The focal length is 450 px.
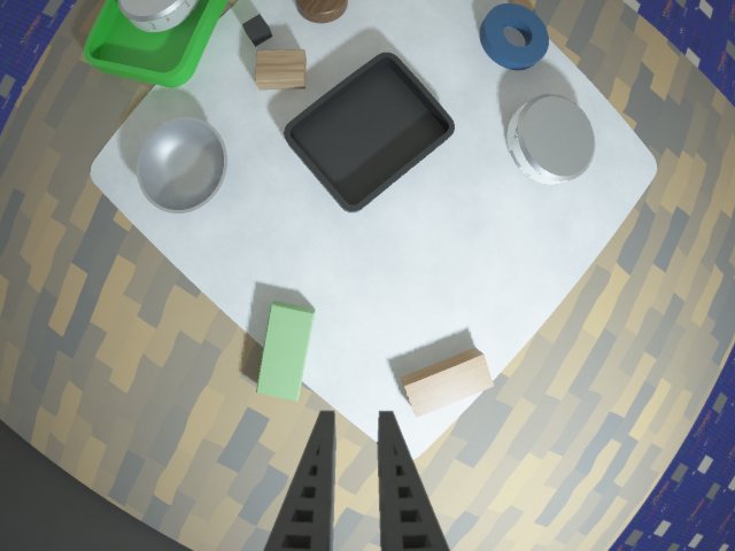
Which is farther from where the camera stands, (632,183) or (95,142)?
(632,183)

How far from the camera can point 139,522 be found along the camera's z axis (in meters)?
0.418

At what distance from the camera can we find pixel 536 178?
0.397m

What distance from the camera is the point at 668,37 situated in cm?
128.0

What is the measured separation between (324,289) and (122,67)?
29.5 cm

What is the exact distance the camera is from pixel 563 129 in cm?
37.4

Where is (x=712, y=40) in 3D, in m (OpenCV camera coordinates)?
(1.455, -0.982, 1.293)

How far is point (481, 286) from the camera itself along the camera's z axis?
0.416 meters

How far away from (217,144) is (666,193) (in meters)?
0.478

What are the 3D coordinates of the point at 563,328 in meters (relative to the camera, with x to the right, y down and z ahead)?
(0.201, 0.055, 0.426)

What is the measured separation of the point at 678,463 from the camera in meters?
1.423

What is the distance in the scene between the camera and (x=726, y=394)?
55.74 inches

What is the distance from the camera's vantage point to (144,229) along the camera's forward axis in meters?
0.391

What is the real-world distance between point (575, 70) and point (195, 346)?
0.482 meters

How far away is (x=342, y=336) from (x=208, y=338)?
129 mm

